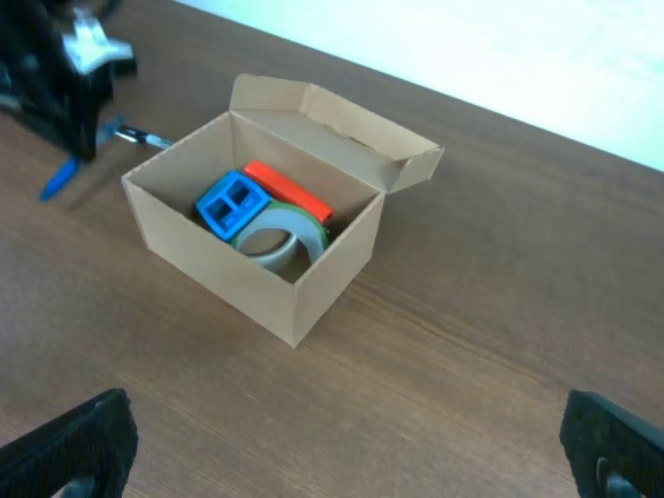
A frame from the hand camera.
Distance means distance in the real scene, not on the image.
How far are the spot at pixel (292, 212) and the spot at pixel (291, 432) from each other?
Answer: 19.2 cm.
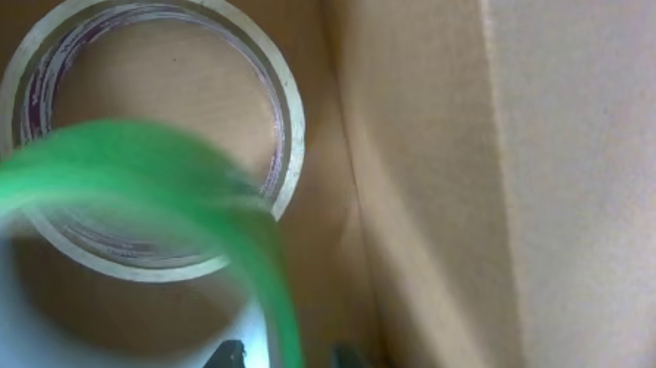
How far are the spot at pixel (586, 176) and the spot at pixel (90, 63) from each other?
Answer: 14.9 cm.
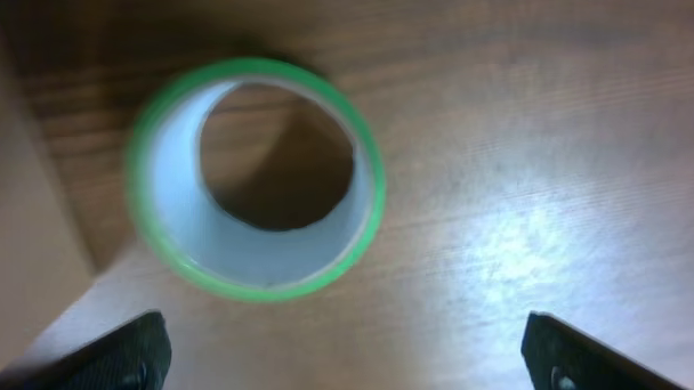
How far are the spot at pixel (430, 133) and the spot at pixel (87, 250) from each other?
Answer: 18.3 cm.
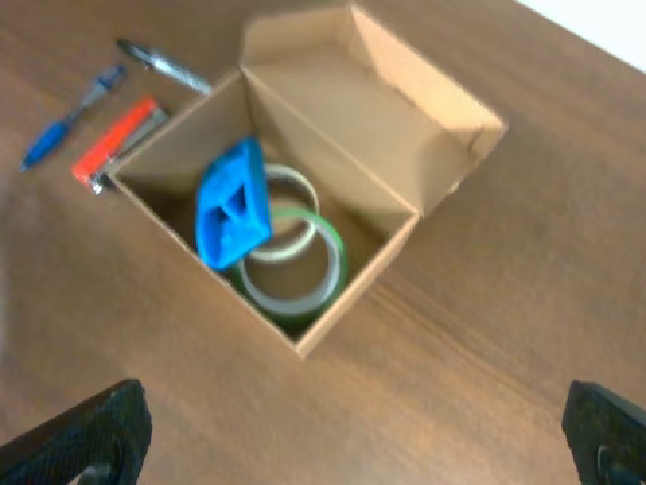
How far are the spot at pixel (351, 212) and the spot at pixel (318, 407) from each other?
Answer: 18.0 cm.
